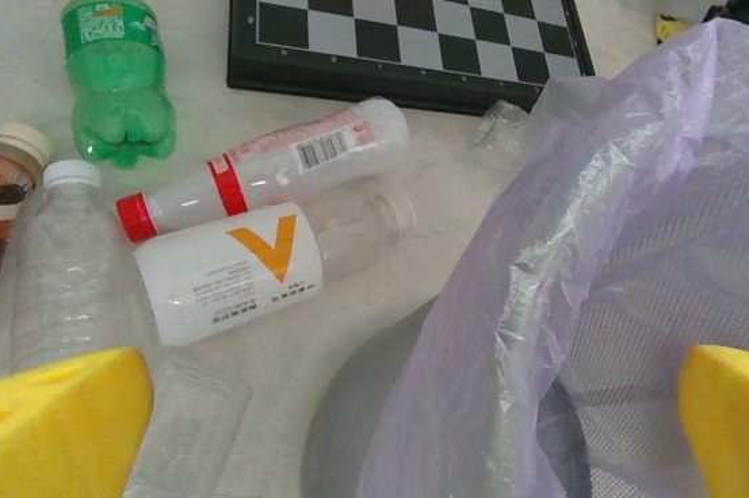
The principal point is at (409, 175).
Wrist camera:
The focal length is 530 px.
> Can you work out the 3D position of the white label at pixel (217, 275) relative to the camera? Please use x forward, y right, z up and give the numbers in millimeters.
[301, -109, -57]
